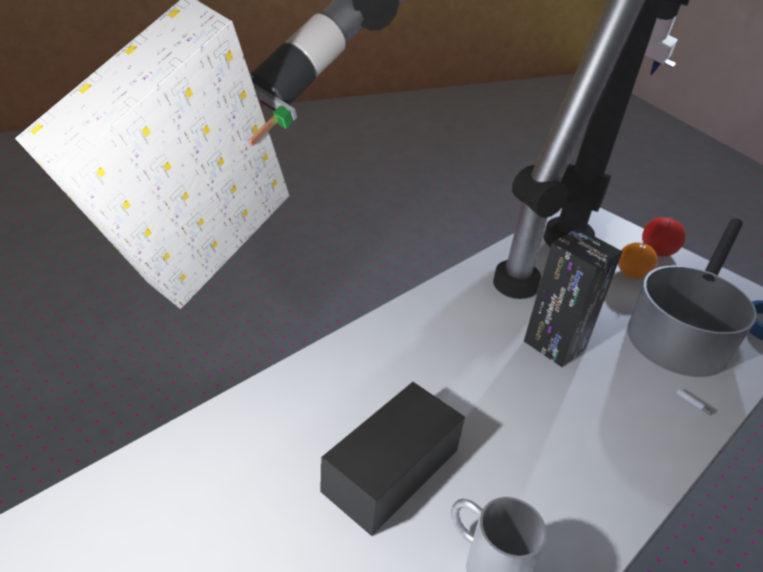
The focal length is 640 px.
Input: how much farther is the plug at x=694, y=401 compared to the box at x=390, y=457
A. 19.6cm B. 42.0cm
Output: A.
Input: What depth does the camera see the pot at x=696, y=309 at?
A. 71.8cm B. 110.9cm
Output: B.
Input: how far the pot at x=696, y=309 from the box at x=390, y=457
A. 8.8cm B. 33.9cm C. 17.3cm D. 66.3cm
Output: D.
Input: Which of the spot at pixel x=668, y=170 and the spot at pixel x=543, y=366 is at the front, depth-wise?
A. the spot at pixel x=668, y=170 B. the spot at pixel x=543, y=366
Output: B.
Input: what's the real distance the spot at pixel x=543, y=366 to the plug at x=694, y=401
A. 22.4cm B. 37.2cm
Output: A.
Input: Of the spot at pixel x=555, y=331 and the spot at pixel x=440, y=285, which lies nearer to the camera?
A. the spot at pixel x=555, y=331 B. the spot at pixel x=440, y=285
Output: A.
